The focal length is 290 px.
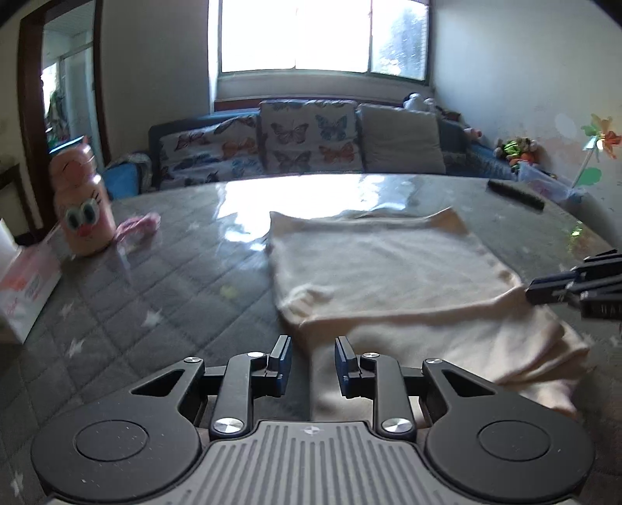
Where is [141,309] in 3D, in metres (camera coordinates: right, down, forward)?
(-0.169, 0.035, 0.247)

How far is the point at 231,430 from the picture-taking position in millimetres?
60

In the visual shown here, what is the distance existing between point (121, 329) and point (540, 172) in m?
1.903

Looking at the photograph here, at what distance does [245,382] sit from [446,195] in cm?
55.5

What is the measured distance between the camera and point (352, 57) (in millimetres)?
2163

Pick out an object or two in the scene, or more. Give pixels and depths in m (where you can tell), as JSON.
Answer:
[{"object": "dark remote", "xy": [515, 194], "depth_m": 0.559}, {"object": "grey quilted table", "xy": [163, 295], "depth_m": 0.265}, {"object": "butterfly-print sofa", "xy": [296, 144], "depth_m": 1.608}, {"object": "cream garment", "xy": [381, 268], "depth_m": 0.311}, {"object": "tissue box", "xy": [23, 284]}, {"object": "pink cartoon bottle", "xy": [82, 202], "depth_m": 0.281}]

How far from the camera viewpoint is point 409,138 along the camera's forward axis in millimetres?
1723

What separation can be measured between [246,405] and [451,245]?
1.179ft

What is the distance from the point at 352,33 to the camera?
2.009 meters

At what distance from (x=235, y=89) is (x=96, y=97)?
1160mm

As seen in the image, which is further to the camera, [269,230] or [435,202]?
[435,202]

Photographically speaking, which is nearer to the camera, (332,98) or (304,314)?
(304,314)

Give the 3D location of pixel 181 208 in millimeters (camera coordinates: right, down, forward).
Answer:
(-217, -107, 434)

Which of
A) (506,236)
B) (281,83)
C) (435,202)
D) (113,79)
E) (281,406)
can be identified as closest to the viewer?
(281,406)

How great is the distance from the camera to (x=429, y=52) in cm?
215.7

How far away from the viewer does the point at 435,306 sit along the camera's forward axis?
10.29 inches

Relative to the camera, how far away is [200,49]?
4.404ft

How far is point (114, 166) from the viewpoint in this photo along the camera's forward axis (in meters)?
1.237
